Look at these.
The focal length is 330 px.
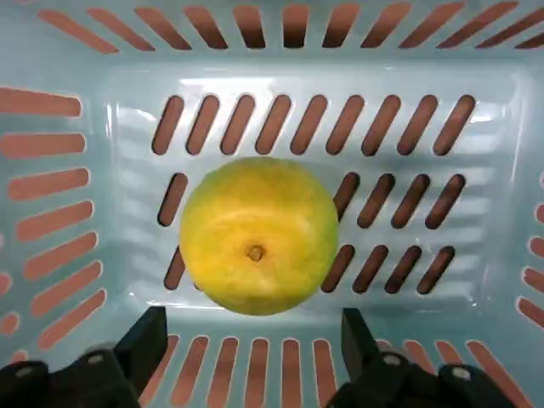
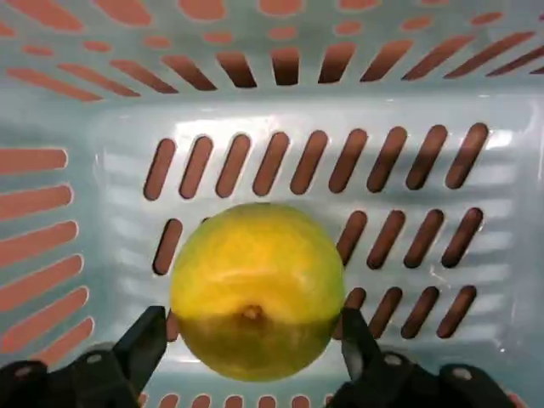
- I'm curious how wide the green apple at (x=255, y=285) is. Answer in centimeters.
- Around 7.4 cm across.
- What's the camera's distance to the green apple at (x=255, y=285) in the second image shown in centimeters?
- I'd estimate 12.5 cm.
